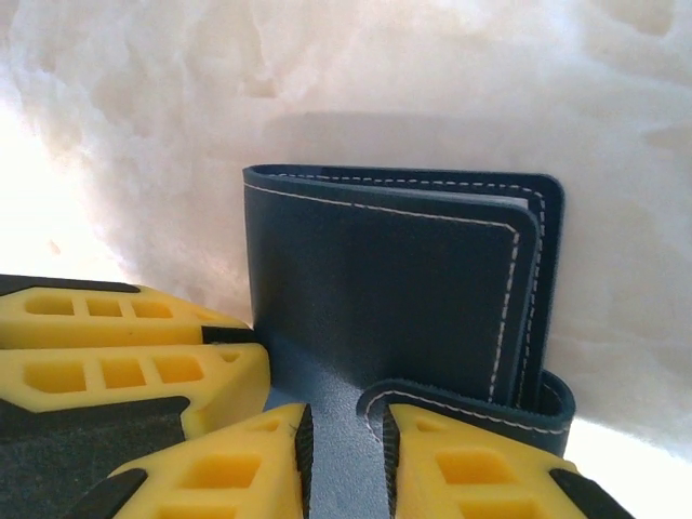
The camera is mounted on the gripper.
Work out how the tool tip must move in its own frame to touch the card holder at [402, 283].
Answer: right: 1.1 centimeters, up: 3.0 centimeters and forward: 0.9 centimeters
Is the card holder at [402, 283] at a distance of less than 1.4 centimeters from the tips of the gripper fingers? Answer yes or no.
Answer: no
